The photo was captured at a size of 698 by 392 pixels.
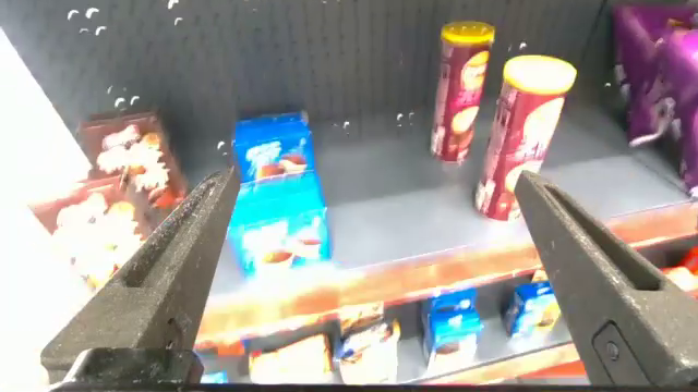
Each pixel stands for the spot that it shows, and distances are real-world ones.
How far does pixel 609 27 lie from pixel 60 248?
884mm

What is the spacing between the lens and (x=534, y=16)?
58.6 centimetres

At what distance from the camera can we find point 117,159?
0.47 metres

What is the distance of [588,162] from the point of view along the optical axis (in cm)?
58.8

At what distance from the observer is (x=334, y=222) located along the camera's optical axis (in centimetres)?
51.0

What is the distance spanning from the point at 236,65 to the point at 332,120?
0.609 feet

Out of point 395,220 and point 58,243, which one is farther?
point 395,220

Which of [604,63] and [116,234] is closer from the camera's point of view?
[116,234]

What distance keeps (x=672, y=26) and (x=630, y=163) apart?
0.753 ft

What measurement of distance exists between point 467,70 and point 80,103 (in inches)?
22.49

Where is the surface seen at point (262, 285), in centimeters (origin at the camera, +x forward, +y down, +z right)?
(43.3, 10.2, -10.7)

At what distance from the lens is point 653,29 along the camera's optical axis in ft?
1.87

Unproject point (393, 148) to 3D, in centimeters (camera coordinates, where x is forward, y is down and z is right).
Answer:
(65.0, -9.9, 8.0)

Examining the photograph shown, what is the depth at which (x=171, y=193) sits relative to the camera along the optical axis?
540mm

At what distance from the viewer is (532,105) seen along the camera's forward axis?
37.4cm

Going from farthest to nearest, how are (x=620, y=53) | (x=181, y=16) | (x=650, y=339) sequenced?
1. (x=620, y=53)
2. (x=181, y=16)
3. (x=650, y=339)

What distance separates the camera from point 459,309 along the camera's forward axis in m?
0.71

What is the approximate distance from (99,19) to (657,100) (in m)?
0.85

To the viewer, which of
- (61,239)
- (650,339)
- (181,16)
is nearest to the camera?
(650,339)

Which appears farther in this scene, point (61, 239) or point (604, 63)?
point (604, 63)

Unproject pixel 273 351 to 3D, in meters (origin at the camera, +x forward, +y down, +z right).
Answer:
(0.715, 0.301, -0.154)

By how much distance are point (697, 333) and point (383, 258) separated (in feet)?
1.31

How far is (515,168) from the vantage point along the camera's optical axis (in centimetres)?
43.0
